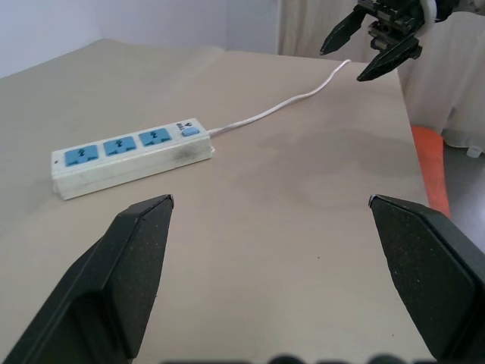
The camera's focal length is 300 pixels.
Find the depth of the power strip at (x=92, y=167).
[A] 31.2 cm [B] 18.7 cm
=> A
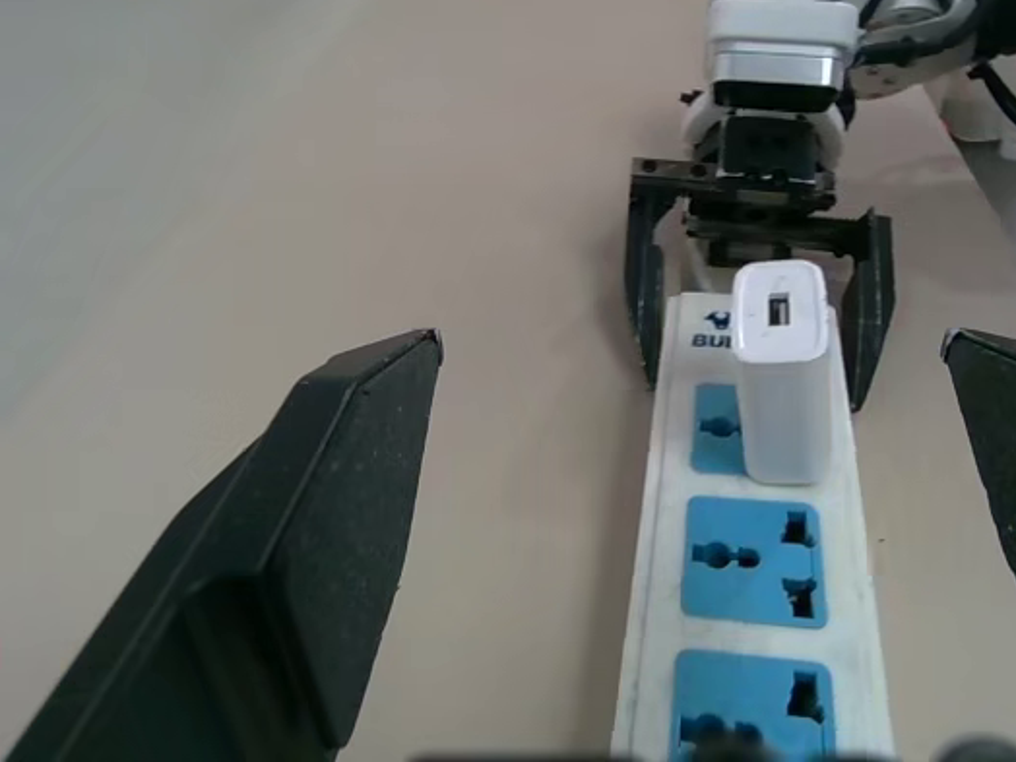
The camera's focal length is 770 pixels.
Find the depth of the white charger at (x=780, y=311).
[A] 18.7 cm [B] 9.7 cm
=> A
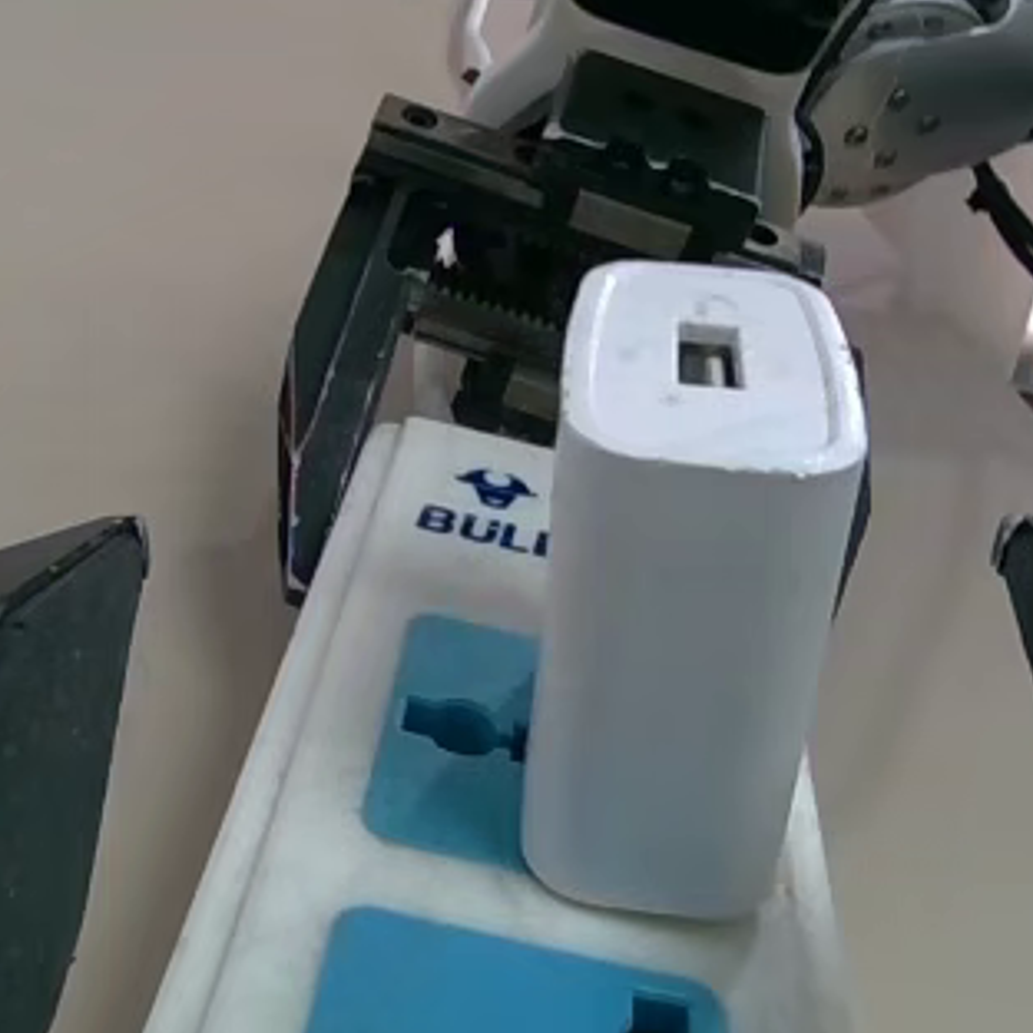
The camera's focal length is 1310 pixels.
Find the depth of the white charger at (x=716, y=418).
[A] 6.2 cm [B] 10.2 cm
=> B
